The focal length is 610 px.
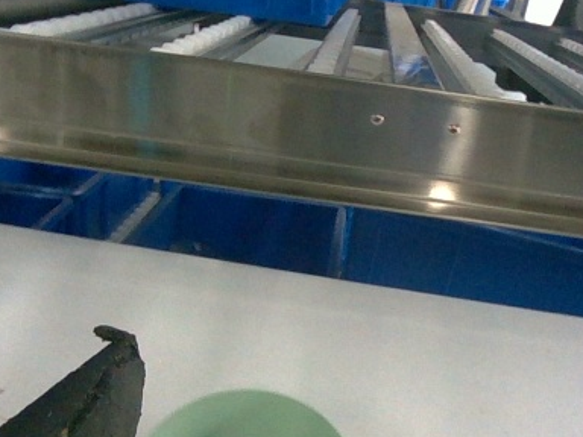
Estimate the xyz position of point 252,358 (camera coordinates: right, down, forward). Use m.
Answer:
(-0.027, 0.103, 0.447)

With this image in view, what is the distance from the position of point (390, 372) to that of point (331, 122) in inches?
7.60

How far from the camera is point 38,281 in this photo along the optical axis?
1.673 feet

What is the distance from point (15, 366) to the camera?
1.416 ft

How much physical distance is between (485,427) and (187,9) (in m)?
0.78

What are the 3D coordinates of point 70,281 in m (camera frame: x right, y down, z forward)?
(-0.179, 0.052, 0.512)

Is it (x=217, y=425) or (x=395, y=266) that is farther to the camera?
(x=395, y=266)

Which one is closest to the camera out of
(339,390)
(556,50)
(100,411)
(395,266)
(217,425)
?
(100,411)

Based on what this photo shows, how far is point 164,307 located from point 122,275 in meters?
0.06

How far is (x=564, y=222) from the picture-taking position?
0.48 meters

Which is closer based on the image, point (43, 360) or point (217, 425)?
point (217, 425)

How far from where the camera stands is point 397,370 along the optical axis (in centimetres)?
44.8

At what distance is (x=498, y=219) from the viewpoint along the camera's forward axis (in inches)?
18.84

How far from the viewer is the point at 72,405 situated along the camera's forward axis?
81 millimetres

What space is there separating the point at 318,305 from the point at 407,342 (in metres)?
0.08

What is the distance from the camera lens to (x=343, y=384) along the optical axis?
43.1cm

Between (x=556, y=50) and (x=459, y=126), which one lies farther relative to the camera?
(x=556, y=50)

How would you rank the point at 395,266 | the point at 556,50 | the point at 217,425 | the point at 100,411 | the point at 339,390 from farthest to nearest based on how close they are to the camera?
the point at 556,50, the point at 395,266, the point at 339,390, the point at 217,425, the point at 100,411

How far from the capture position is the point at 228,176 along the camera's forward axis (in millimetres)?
496

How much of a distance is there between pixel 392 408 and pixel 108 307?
23.2 cm

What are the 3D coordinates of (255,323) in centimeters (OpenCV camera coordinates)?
(-2.7, 8.3, 48.0)

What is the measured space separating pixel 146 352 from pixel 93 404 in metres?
0.38

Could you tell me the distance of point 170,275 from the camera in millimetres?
525
